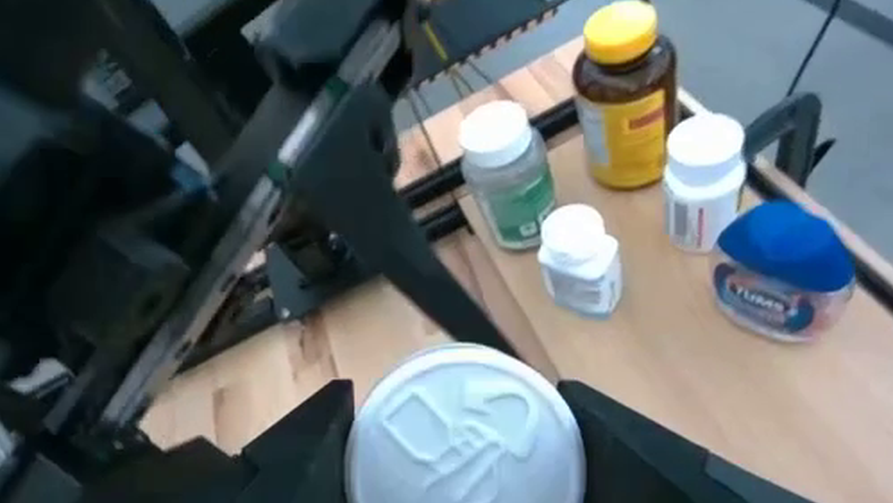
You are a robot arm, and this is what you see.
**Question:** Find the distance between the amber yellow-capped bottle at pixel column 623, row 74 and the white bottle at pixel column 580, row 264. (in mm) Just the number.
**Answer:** 141

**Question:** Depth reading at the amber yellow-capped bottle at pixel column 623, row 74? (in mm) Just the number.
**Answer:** 410

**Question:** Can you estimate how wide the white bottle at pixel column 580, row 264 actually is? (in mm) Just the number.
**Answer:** 51

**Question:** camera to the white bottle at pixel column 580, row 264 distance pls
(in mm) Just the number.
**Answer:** 393

